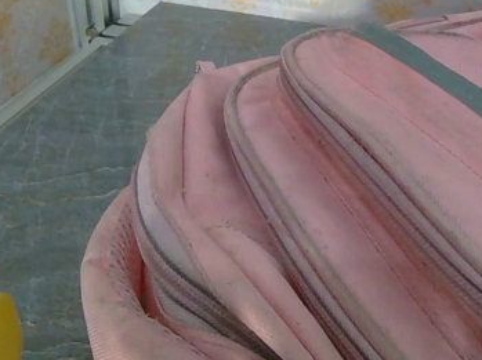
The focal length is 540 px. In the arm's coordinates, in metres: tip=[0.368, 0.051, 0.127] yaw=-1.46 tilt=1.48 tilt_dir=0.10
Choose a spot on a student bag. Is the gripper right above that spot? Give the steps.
Student bag: at (427, 200)
Where the gripper would land: below the image
Offset right in the image ≈ 0.047 m
Offset up in the image ≈ 0.065 m
Image right, in the arm's axes = (cos(yaw), sin(yaw)) = (cos(-1.46), sin(-1.46)) = (0.111, -0.994)
Image up, in the arm's axes = (-sin(yaw), cos(yaw)) = (0.994, 0.111)
Move = offset right * image right + offset up * image up = 0.047 * (0.111, -0.994) + 0.065 * (0.994, 0.111) = (0.070, -0.040) m
Target = tip + move = (0.368, 0.051) + (0.070, -0.040) = (0.438, 0.011) m
Distance to move = sqrt(0.070^2 + (-0.040)^2) = 0.081 m
Lined up (within 0.02 m)? 0.081 >= 0.02, so no
